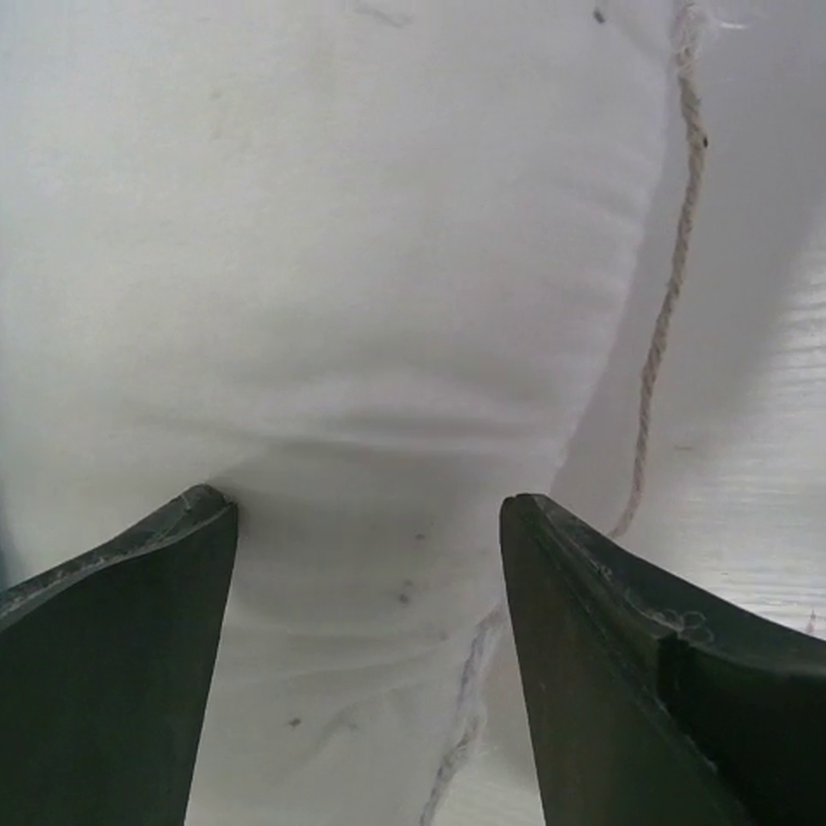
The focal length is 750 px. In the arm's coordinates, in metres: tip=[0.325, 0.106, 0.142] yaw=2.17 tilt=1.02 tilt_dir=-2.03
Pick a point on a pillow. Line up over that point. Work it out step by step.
Pillow: pixel (295, 202)
Where the gripper would land: (380, 498)
Offset right in the image ≈ -0.005 m
Offset up in the image ≈ 0.057 m
Image right, in the arm's axes = (cos(yaw), sin(yaw)) = (cos(2.17), sin(2.17)) = (-0.564, 0.826)
Image up, in the arm's axes = (-sin(yaw), cos(yaw)) = (-0.826, -0.564)
Move = offset right · image right + offset up · image up = -0.005 · (-0.564, 0.826) + 0.057 · (-0.826, -0.564) = (-0.044, -0.036) m
Target = tip + move = (0.325, 0.106) + (-0.044, -0.036) = (0.281, 0.070) m
Distance to move = √((-0.044)² + (-0.036)²) = 0.057 m
Lined up before the move (within 0.02 m)? 0.057 ≥ 0.02, so no
